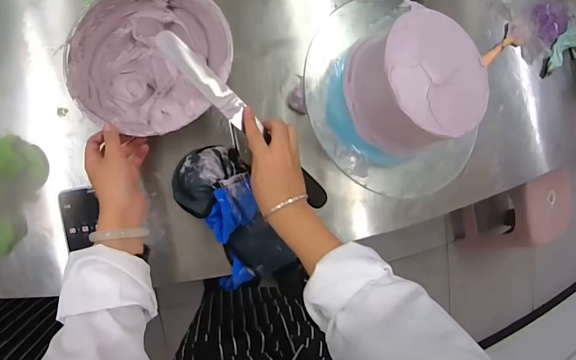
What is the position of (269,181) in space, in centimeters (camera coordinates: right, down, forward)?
(-2.2, 0.2, 44.7)

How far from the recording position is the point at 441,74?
1.323 ft

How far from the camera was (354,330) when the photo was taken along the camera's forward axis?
1.230ft

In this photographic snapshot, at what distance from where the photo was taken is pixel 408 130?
1.665 feet

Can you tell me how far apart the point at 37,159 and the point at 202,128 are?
0.271 meters

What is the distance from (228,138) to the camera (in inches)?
22.00

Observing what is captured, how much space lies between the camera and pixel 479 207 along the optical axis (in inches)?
55.57

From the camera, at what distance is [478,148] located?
646 millimetres

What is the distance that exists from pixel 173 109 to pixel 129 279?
22.5 centimetres

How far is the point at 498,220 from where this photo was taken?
1.555 metres

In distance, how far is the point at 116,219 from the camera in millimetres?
376

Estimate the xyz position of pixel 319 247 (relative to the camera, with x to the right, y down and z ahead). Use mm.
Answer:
(38, 79, 437)

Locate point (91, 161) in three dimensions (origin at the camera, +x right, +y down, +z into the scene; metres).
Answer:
(-0.231, -0.019, 0.401)

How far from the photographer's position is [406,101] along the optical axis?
396 mm
